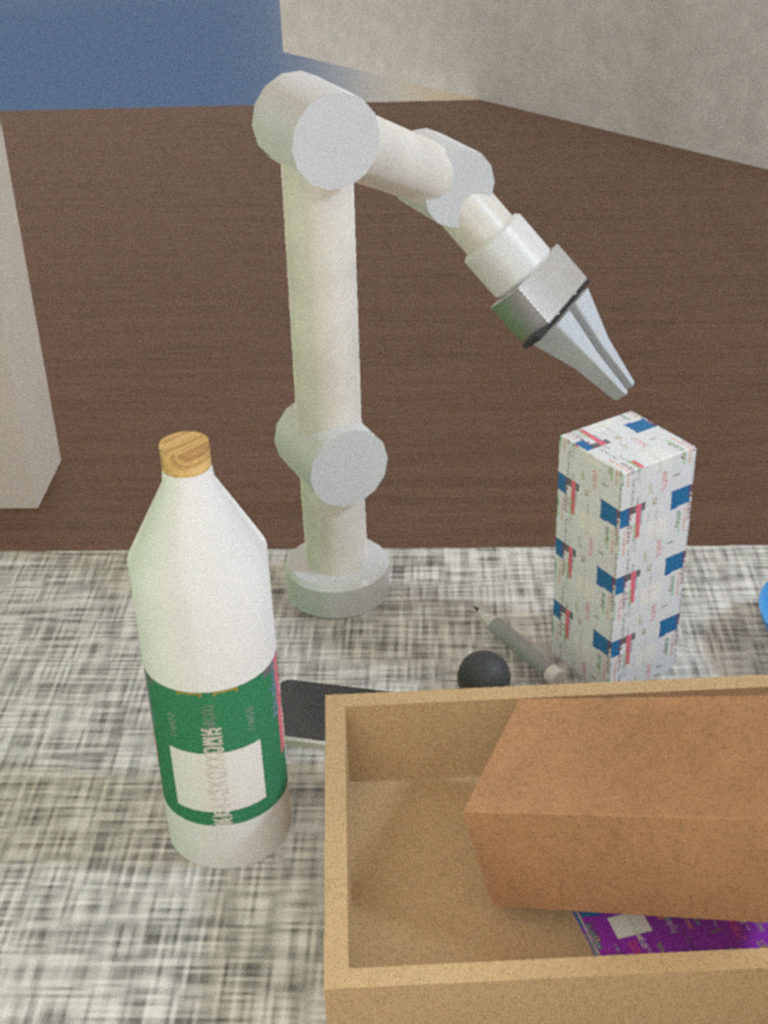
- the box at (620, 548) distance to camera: 101.5 cm
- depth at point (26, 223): 411.6 cm
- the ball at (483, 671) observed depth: 106.0 cm
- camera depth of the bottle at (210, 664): 85.2 cm
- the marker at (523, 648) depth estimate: 112.4 cm
